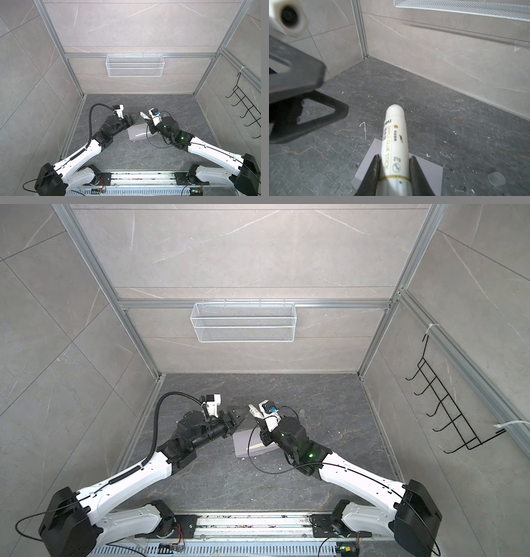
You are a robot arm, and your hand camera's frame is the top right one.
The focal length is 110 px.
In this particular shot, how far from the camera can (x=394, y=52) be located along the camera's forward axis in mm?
660

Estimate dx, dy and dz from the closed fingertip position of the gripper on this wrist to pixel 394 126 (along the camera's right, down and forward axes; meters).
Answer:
(-0.001, -0.024, 0.014)

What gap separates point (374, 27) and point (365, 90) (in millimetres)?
381

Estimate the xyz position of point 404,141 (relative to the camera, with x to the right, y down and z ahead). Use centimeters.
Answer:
(0.4, 3.7, 9.9)

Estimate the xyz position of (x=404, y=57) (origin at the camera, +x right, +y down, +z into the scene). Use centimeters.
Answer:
(2.6, -22.2, 63.6)

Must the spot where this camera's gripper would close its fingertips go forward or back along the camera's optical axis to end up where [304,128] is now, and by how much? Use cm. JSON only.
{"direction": "forward", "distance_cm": 2.1}

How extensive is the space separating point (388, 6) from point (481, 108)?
0.607m

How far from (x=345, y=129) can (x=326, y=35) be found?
49.6 cm

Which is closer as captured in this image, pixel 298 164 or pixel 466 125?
pixel 298 164

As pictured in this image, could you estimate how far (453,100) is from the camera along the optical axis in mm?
485

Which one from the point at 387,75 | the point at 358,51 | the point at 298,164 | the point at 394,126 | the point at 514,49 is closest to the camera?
the point at 394,126

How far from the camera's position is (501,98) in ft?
1.539

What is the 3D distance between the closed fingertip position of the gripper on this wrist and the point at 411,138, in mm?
286

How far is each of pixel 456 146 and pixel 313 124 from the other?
14.95 inches

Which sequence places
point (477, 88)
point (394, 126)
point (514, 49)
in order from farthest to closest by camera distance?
point (477, 88), point (514, 49), point (394, 126)

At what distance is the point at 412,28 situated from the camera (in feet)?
1.713

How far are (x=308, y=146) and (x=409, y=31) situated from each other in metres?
0.600

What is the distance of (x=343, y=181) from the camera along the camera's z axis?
28.3cm

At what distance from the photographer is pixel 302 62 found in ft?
0.200

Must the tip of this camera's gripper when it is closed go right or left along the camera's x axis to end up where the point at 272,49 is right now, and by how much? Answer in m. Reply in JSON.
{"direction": "left", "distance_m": 0.065}

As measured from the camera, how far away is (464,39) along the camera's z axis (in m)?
0.434

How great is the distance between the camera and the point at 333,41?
609 millimetres

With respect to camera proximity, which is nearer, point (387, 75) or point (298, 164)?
point (298, 164)

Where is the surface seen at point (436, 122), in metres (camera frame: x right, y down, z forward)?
(0.135, 0.084, 0.411)

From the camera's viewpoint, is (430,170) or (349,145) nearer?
(430,170)

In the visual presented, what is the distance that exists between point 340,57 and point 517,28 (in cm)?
79.9

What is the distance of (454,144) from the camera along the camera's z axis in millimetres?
358
